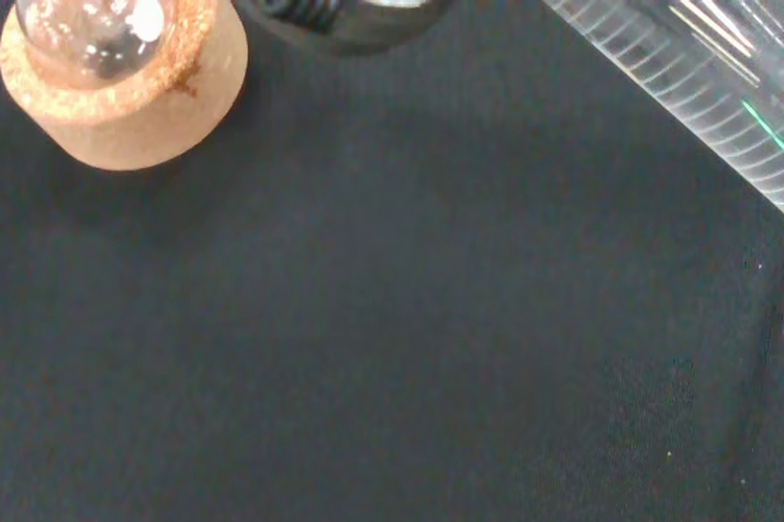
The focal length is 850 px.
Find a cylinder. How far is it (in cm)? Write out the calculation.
Position in the image: (132, 125)
Edges: (10, 92), (242, 80)
Span in the image = sqrt((242 - 10)^2 + (92 - 80)^2) = 232 px
Actual span: about 7.6 cm
Distance = focal length * actual span / span in the image = 850 * 7.6 / 232 = 27.8 cm
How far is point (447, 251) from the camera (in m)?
0.258
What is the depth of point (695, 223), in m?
0.242
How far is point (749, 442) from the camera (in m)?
0.219
